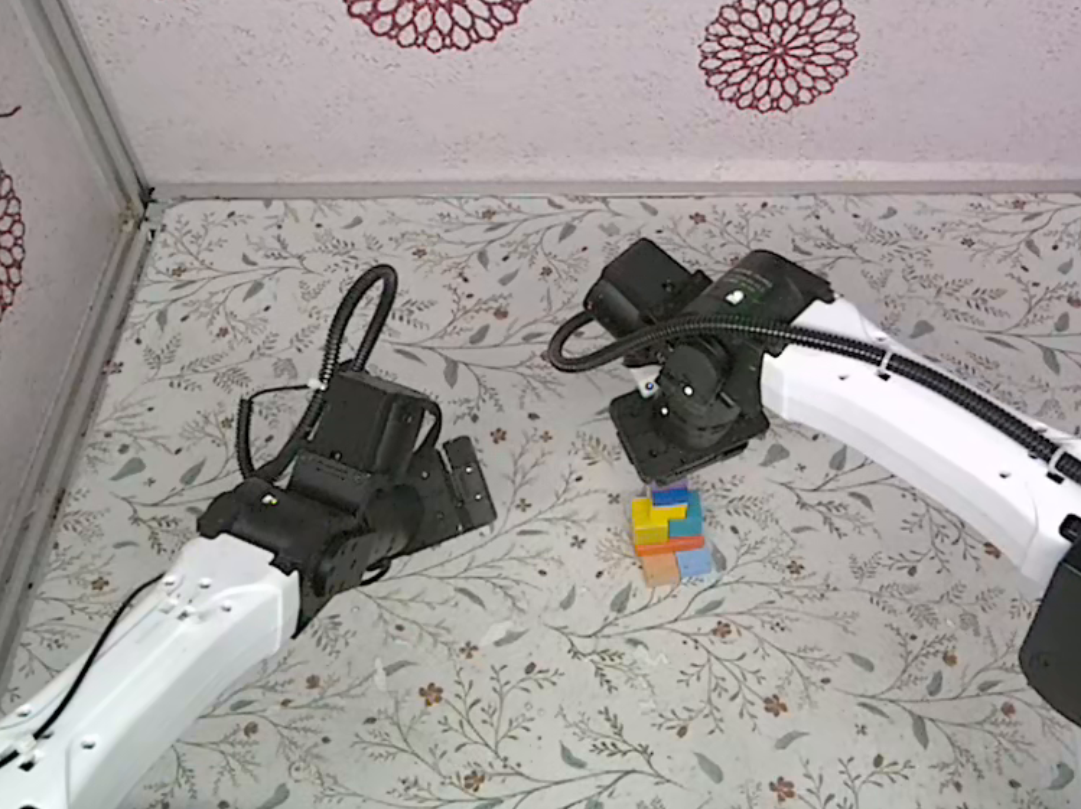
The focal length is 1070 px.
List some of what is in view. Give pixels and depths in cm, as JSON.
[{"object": "yellow wooden cube", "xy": [644, 508], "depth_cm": 89.7}]
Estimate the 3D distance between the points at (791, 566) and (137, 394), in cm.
65.3
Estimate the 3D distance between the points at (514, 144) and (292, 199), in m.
0.263
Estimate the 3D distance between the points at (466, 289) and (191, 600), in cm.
64.0
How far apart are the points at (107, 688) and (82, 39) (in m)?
0.825
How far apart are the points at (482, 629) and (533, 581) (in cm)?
5.9
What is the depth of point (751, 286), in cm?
61.3
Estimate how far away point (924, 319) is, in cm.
113.0
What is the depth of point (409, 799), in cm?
82.4
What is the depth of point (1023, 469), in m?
0.516
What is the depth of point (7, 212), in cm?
103.4
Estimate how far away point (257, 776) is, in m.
0.834
